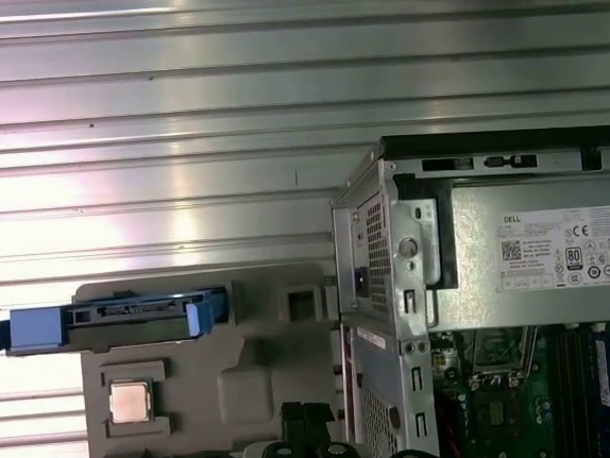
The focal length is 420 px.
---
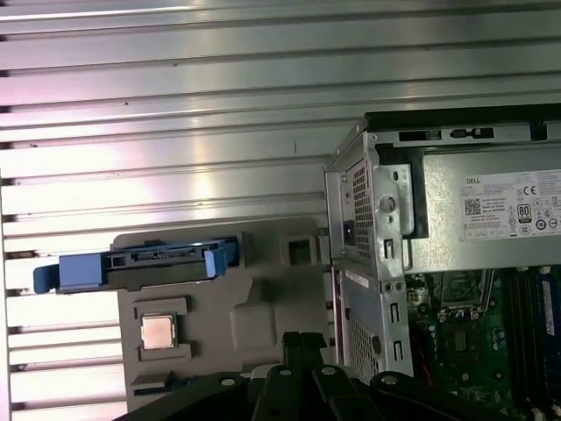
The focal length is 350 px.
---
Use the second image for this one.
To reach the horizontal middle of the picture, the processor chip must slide right.
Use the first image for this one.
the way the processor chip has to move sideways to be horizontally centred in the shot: right.
